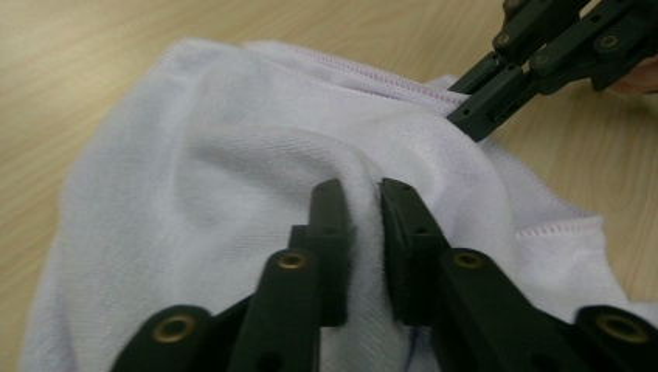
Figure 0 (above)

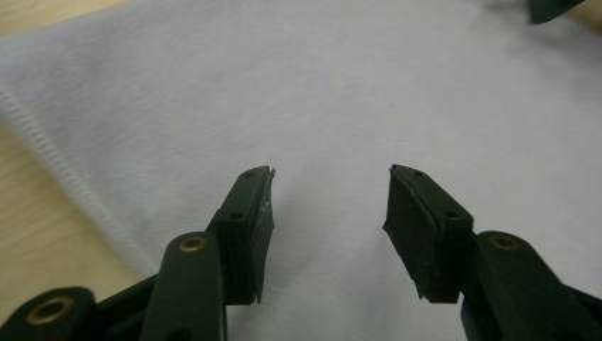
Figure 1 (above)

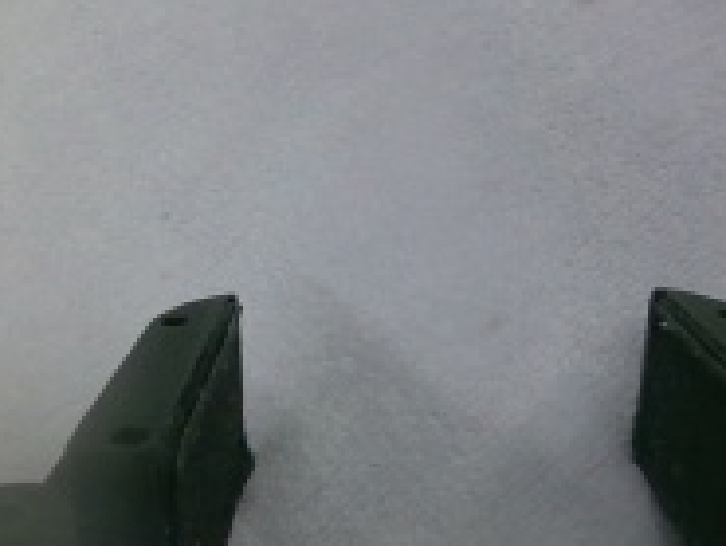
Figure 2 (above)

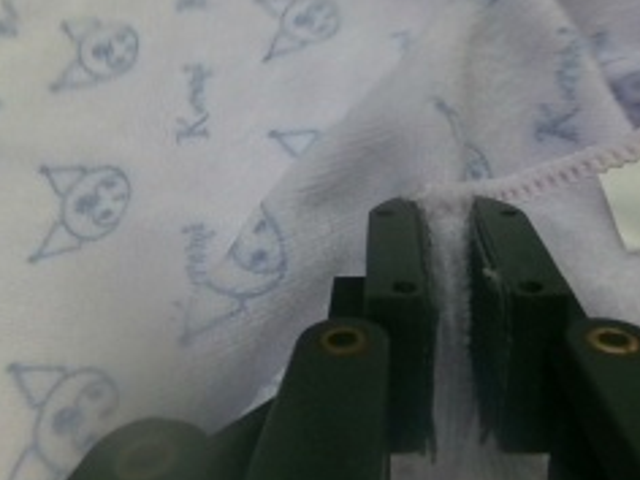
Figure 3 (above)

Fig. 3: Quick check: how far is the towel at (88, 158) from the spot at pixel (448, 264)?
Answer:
4.4 inches
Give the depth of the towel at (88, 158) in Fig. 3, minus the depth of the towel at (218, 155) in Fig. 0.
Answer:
1.6 inches
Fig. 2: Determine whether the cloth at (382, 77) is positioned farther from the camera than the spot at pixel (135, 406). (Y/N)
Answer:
Y
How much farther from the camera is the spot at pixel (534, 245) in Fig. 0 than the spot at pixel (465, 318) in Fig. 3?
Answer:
1.7 inches
